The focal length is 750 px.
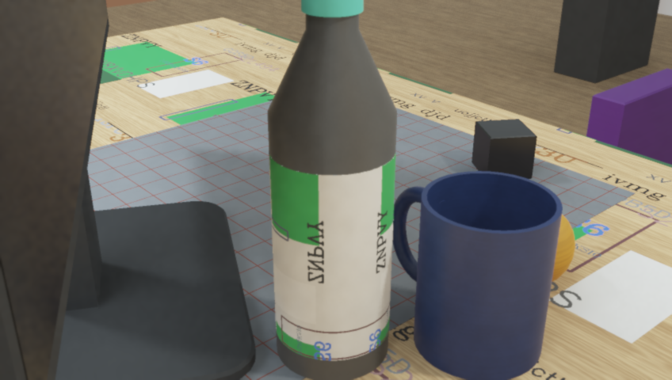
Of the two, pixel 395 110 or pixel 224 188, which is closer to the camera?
pixel 395 110

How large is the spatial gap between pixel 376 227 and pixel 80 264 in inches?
7.43

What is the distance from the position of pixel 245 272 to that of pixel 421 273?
150 millimetres

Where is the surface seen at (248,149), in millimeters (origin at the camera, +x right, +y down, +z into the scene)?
(-84, -39, 724)

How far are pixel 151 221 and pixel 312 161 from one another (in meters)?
0.246

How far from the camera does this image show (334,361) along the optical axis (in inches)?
16.37

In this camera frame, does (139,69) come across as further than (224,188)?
Yes

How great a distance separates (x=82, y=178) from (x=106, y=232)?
190 millimetres

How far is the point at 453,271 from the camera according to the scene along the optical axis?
400 mm

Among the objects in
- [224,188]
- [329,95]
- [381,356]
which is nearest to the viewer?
[329,95]

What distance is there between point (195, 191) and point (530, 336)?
0.329 meters

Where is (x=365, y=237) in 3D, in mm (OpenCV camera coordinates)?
(15, 24, 387)

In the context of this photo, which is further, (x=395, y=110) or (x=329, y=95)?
(x=395, y=110)

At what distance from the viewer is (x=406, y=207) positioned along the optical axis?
1.535ft

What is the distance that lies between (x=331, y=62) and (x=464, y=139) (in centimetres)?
41.1

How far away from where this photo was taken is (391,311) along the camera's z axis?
1.585 ft

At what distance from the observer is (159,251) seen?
53.1 centimetres

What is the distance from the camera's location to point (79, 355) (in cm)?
42.7

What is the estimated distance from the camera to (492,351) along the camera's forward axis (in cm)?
41.3

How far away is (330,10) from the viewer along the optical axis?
35.0 cm

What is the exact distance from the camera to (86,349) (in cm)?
43.2

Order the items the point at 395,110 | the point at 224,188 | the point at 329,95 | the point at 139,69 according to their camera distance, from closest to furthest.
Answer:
the point at 329,95 < the point at 395,110 < the point at 224,188 < the point at 139,69

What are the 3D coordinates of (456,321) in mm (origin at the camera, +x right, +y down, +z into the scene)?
(65, 72, 411)
